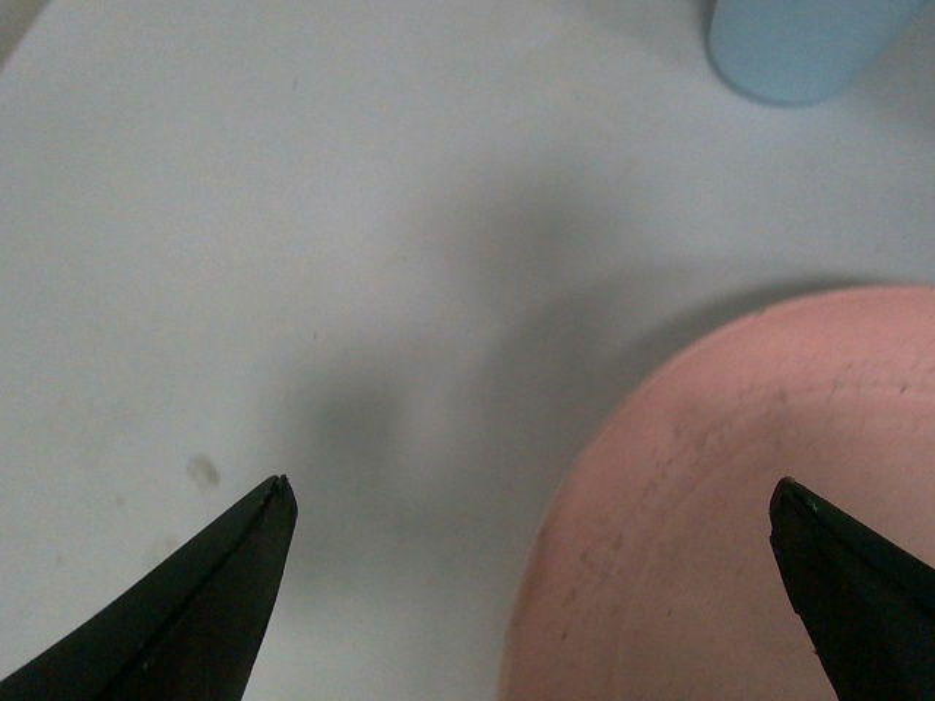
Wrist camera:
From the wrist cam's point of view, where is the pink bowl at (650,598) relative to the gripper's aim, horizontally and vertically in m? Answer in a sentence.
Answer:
It needs 0.040 m right and 0.064 m down.
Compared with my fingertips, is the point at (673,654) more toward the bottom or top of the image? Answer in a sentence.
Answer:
The point at (673,654) is closer to the bottom edge than the fingertips.
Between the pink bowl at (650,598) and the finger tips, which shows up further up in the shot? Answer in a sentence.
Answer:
The finger tips are further up in the shot.
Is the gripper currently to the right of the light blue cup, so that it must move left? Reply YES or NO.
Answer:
NO
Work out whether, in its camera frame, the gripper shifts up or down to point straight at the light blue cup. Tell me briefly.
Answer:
Up from the camera's view.
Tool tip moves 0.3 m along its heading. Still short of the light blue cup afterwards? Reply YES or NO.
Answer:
NO
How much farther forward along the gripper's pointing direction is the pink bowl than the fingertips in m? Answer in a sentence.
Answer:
It's 0.025 m.
